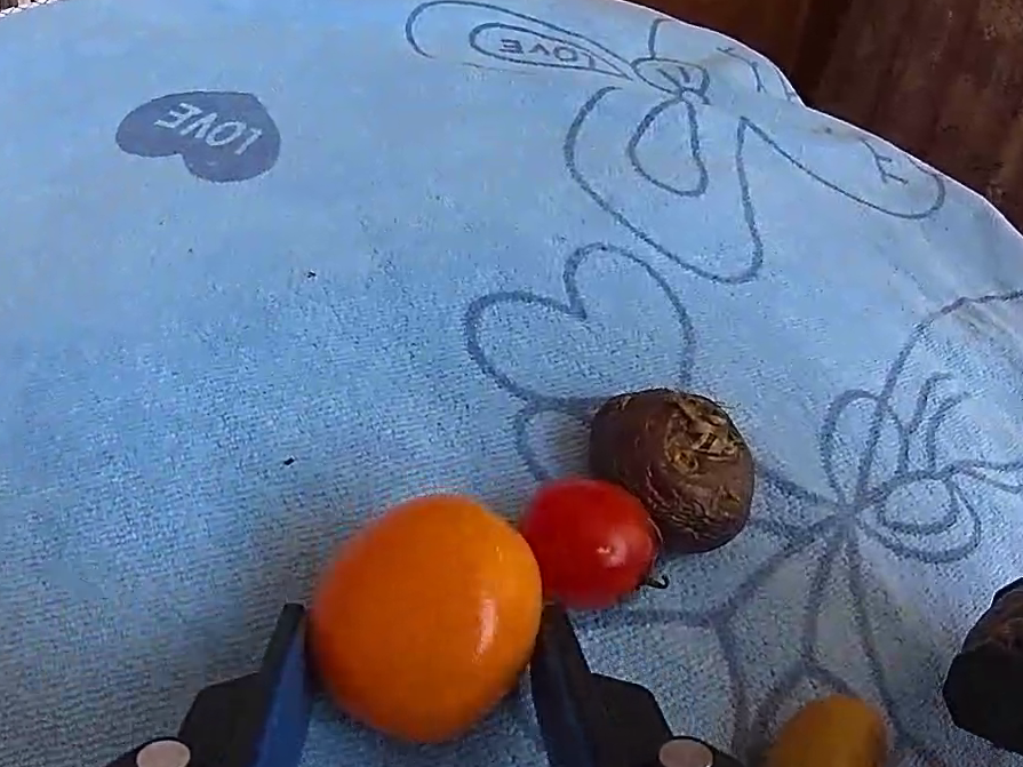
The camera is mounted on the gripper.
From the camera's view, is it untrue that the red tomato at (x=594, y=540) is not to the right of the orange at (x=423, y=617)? yes
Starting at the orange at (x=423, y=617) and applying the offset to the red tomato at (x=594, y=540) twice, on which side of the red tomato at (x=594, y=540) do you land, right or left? right
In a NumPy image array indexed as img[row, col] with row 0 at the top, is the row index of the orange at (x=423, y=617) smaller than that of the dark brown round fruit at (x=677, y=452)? no
